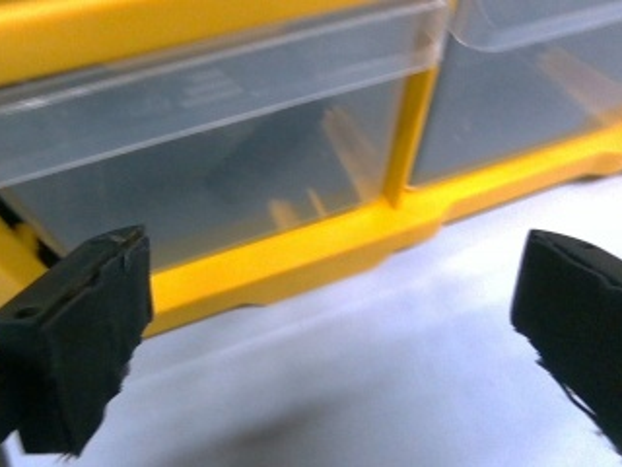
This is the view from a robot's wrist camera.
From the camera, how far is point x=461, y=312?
16.3 cm
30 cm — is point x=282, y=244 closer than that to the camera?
yes
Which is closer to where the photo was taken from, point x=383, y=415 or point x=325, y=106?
point x=325, y=106
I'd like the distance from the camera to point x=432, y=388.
14.7 cm
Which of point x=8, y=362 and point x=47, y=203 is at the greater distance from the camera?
point x=47, y=203
